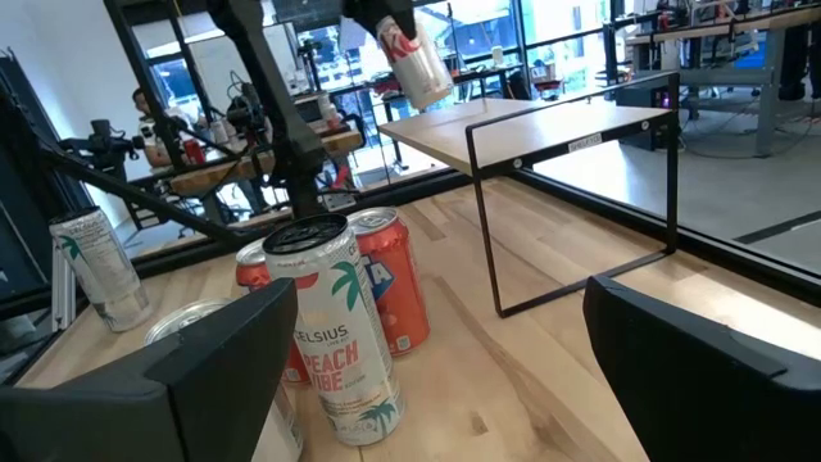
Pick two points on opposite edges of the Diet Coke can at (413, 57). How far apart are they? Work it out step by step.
Physical size: about 6.2 cm
Endpoints: (392, 69), (434, 46)
Size in pixels = sqrt((434 - 392)^2 + (69 - 46)^2) = 48 px
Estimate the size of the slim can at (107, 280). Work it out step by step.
Physical size: about 16.5 cm
Endpoints: (71, 213), (132, 326)
Size in pixels = sqrt((132 - 71)^2 + (326 - 213)^2) = 128 px
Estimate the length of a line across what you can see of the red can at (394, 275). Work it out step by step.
Physical size: about 12.8 cm
Endpoints: (373, 209), (416, 345)
Size in pixels = sqrt((416 - 373)^2 + (345 - 209)^2) = 143 px
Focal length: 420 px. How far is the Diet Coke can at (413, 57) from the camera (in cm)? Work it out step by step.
Distance from the camera = focal length * physical size / size in pixels = 420 * 6.2 / 48 = 54.2 cm
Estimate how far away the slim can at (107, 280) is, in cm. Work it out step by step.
Distance from the camera = focal length * physical size / size in pixels = 420 * 16.5 / 128 = 54.1 cm
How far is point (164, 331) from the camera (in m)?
0.245
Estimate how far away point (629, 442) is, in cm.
25.0
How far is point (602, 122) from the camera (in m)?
0.368
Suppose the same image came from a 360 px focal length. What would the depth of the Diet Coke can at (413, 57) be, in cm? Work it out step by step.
Distance from the camera = focal length * physical size / size in pixels = 360 * 6.2 / 48 = 46.5 cm
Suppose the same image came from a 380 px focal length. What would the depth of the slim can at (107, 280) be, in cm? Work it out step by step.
Distance from the camera = focal length * physical size / size in pixels = 380 * 16.5 / 128 = 49.0 cm
